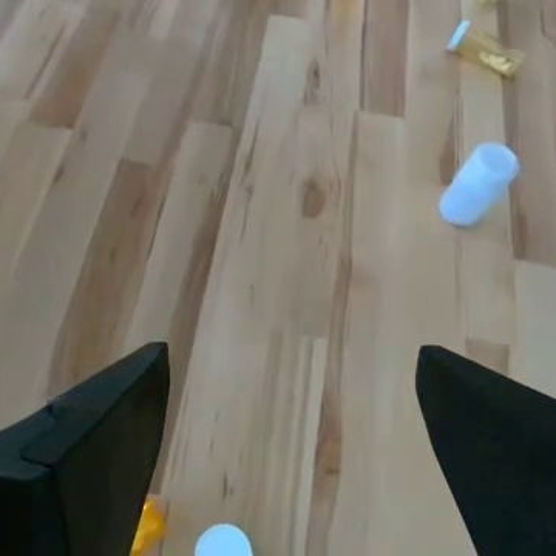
Input: What does the arm have to do, in the gripper's frame, to bring its fingertips to the white bottle at (490, 170)? I need it in millimetres. Reply in plain English.
Output: Go 144 millimetres to the right, 12 millimetres up and 242 millimetres forward.
